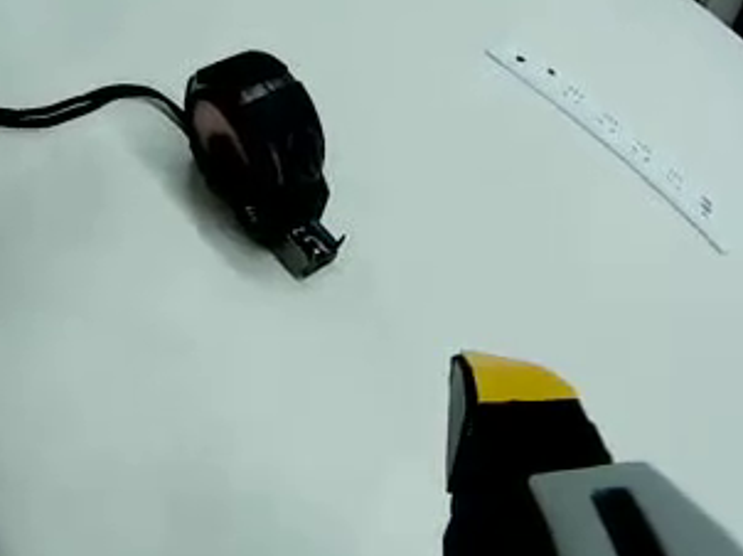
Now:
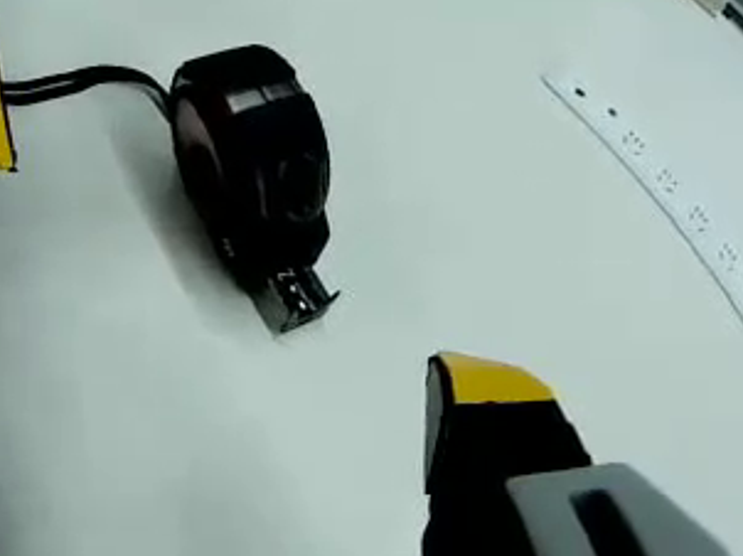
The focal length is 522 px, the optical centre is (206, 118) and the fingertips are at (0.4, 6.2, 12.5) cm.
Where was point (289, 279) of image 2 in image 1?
[302, 233]
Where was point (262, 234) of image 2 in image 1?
[279, 197]
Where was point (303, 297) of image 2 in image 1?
[317, 244]
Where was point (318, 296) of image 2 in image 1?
[329, 242]
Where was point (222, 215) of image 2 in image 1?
[241, 192]
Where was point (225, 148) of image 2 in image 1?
[243, 132]
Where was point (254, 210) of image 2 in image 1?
[273, 178]
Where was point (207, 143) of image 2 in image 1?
[227, 131]
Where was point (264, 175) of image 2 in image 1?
[277, 149]
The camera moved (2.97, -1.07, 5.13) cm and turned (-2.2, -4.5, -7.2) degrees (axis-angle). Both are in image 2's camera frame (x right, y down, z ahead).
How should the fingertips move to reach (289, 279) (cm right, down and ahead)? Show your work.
In image 1: (302, 233)
Lens distortion: small
Corrected for the turn = (302, 233) rotated by (2.2, 4.5, 7.2) degrees = (330, 228)
Shift in y = 228 − 279 = -51 px
Pixels from centre = 228 − 118 = 110 px
Depth = (focal length × move down − pixels from centre × move ahead) ÷ shift = (522 × (-1.07) − 110 × 5.13) ÷ (-51) = (-558.54 − 564.3) ÷ (-51) = -1122.84 ÷ (-51) = 22.0 cm
Right of the camera ≈ 3.6 cm
Down from the camera ≈ 7.1 cm
Offset = (right, down, depth) − fingertips = (3.6, 7.1, 22.0) − (0.4, 6.2, 12.5) = (3.2, 0.9, 9.5) cm
Would closing now pinch that exact spot? no
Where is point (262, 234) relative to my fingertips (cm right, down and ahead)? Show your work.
In image 1: (279, 197)
Lens distortion: small
Corrected for the turn = (279, 197) rotated by (2.2, 4.5, 7.2) degrees = (311, 189)
Shift in x = 311 − 262 = 49 px
Pixels from centre = 311 − 206 = 105 px
Depth = (focal length × move right − pixels from centre × move ahead) ÷ shift = (522 × 2.97 − 105 × 5.13) ÷ 49 = (1550.34 − 538.65) ÷ 49 = 1011.69 ÷ 49 = 20.6 cm
Right of the camera = (x − centre x) × depth ÷ focal length = (262 − 206) × 20.6 ÷ 522 = 2.2 cm
Down from the camera = (y − centre y) × depth ÷ focal length = (234 − 118) × 20.6 ÷ 522 = 4.6 cm
Offset = (right, down, depth) − fingertips = (2.2, 4.6, 20.6) − (0.4, 6.2, 12.5) = (1.8, -1.6, 8.1) cm
Would closing now pinch that exact spot? no
